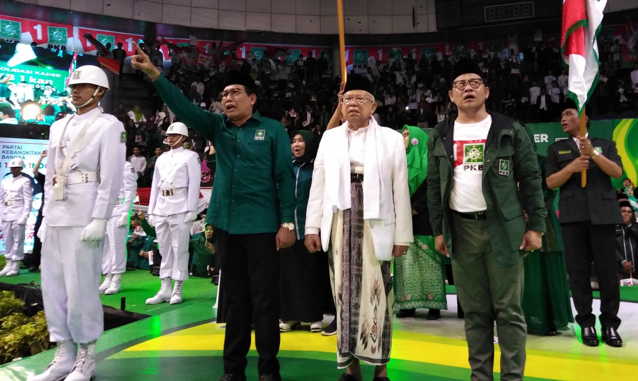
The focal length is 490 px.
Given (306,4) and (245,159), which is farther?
(306,4)

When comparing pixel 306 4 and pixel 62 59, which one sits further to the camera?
pixel 306 4

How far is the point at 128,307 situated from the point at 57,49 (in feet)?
41.1

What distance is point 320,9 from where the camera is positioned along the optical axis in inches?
702

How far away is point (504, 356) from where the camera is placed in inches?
107

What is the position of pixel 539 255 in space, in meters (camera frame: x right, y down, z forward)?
(1.92, 0.56, 4.29)

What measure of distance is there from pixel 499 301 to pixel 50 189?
9.69 feet

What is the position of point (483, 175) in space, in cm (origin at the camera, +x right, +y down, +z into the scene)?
(91, -9, 273)

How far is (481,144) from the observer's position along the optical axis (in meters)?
2.83

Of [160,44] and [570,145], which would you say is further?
[160,44]

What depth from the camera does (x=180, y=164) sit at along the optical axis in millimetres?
6109

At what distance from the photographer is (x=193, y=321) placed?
5.03m

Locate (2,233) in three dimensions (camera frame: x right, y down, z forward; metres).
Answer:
(-6.80, 0.92, 10.54)

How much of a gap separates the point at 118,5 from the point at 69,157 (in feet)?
47.8

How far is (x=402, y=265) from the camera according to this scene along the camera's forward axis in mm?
4945

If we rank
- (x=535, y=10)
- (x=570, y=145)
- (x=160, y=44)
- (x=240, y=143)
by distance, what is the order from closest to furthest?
(x=240, y=143) < (x=570, y=145) < (x=535, y=10) < (x=160, y=44)

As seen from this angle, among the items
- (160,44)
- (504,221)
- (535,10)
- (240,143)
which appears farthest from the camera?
(160,44)

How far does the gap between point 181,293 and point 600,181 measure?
4779 millimetres

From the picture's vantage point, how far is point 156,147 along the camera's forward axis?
1360 cm

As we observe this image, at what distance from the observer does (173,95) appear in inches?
119

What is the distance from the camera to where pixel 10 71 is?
531 inches

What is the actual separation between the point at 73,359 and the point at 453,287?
16.5 ft

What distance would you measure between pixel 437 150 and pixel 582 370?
5.97 feet
